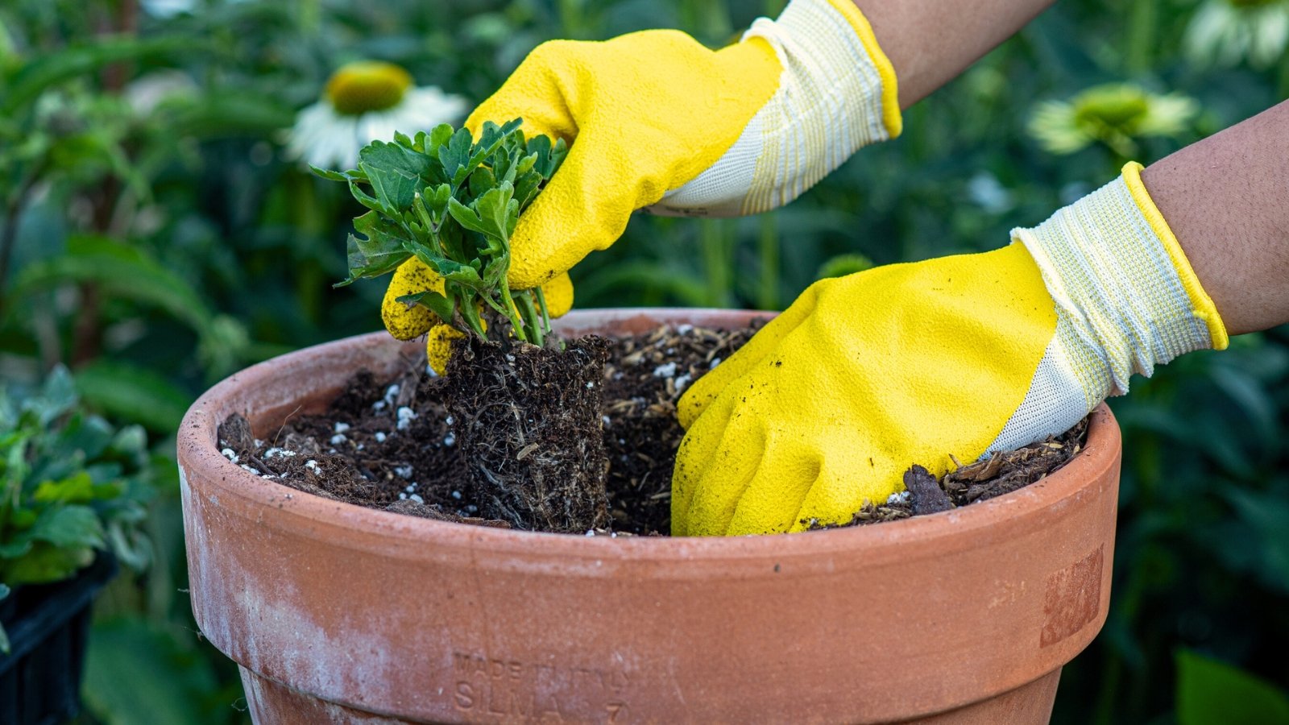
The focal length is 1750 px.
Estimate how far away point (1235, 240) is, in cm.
70.5
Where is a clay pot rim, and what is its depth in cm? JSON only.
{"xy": [622, 547], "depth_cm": 60.5}
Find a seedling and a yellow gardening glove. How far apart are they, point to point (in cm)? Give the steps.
Seedling: at (453, 220), depth ≈ 68.8 cm
Yellow gardening glove: at (934, 366), depth ≈ 73.1 cm
Offset in the image plane ≈ 20.5 cm
Depth offset = 73.1 - 68.8 = 4.3 cm
Straight-line distance = sqrt(offset in the image plane^2 + depth offset^2) = sqrt(20.5^2 + 4.3^2) = 20.9 cm
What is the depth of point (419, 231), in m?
0.671
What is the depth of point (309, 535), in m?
0.635
